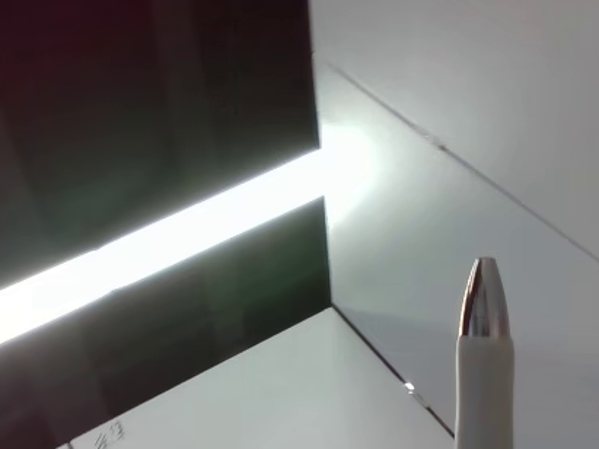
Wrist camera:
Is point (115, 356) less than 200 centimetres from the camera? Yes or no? No.
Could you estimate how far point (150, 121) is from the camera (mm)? Estimated at 2949 millimetres.
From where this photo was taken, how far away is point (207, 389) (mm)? It's 1165 millimetres away.
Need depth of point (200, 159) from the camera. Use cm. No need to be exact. Looks like 316 centimetres.
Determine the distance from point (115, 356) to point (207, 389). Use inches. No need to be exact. Around 93 inches, point to point.
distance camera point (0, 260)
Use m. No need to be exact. 2.98 metres.
